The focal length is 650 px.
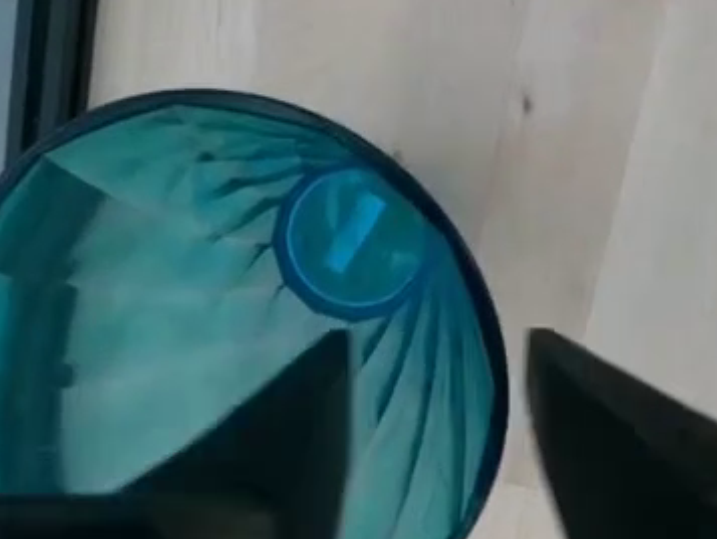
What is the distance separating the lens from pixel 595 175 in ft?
0.770

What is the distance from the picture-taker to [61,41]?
0.787ft

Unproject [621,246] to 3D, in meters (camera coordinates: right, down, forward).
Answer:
(0.098, -0.009, 0.238)

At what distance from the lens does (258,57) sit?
24.4cm

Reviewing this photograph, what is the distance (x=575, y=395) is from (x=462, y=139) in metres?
0.169

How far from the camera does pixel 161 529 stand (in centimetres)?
3.6

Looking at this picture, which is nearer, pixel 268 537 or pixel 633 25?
pixel 268 537

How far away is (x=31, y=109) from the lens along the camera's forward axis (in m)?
0.253

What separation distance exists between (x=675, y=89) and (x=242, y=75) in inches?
6.27

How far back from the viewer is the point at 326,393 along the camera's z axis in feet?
0.266

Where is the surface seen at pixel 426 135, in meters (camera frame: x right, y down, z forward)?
(0.026, -0.050, 0.241)

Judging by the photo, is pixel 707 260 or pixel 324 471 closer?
pixel 324 471

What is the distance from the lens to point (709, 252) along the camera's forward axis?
0.766 feet

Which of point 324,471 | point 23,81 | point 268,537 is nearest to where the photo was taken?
point 268,537

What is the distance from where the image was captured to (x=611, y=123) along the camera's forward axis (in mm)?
230

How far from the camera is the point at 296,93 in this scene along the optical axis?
245mm

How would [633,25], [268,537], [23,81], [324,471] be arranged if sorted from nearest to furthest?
1. [268,537]
2. [324,471]
3. [633,25]
4. [23,81]

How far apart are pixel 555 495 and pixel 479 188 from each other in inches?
6.43

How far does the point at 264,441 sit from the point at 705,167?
216 mm

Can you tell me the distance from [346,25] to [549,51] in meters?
0.075

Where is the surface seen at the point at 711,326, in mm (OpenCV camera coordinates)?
(133, 21, 238)

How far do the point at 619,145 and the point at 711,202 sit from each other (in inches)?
1.55

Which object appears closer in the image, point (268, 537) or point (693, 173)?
point (268, 537)
